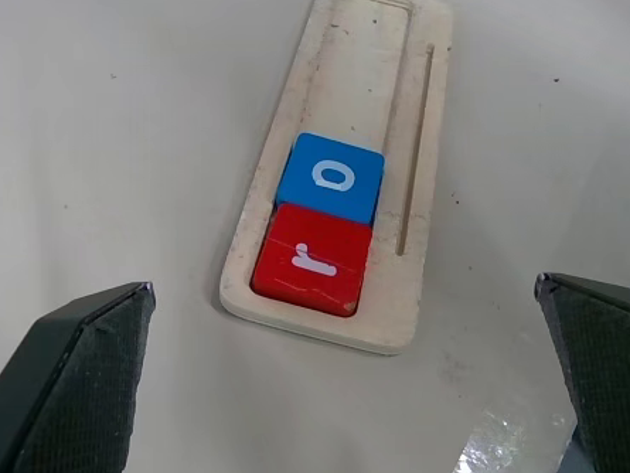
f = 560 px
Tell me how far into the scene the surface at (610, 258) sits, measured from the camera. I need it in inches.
7.9 in
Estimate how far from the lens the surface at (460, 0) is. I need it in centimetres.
26.7 cm
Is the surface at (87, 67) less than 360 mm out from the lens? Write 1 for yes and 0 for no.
1
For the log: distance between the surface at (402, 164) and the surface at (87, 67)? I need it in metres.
0.126 m
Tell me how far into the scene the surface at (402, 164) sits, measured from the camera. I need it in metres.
0.206 m
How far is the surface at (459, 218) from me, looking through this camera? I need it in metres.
0.200 m
